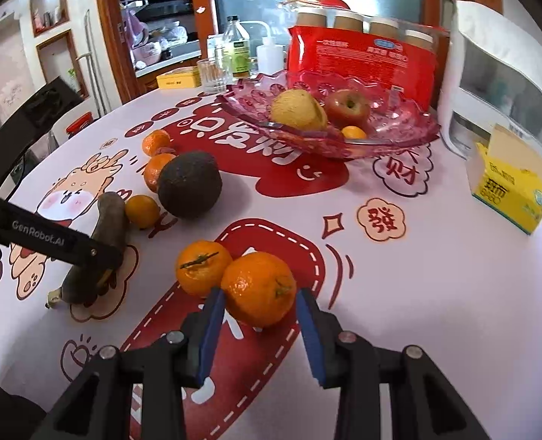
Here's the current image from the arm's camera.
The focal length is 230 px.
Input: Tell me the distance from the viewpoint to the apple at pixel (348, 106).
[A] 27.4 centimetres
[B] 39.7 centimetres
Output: [A]
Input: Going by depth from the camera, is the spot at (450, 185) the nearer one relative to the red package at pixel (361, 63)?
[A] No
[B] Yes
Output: [B]
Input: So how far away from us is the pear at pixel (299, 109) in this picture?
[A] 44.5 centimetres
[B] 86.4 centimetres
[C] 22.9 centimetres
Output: [C]
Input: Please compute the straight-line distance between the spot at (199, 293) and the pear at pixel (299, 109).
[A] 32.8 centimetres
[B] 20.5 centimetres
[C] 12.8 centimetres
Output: [B]
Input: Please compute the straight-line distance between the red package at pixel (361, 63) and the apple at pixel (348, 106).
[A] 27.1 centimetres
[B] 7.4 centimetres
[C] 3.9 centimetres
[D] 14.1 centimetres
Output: [D]
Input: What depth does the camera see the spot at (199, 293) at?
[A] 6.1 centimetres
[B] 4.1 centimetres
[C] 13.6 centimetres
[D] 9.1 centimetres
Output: [C]
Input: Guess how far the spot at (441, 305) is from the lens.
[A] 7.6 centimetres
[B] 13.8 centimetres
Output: [B]
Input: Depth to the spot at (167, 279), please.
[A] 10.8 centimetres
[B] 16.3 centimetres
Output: [B]
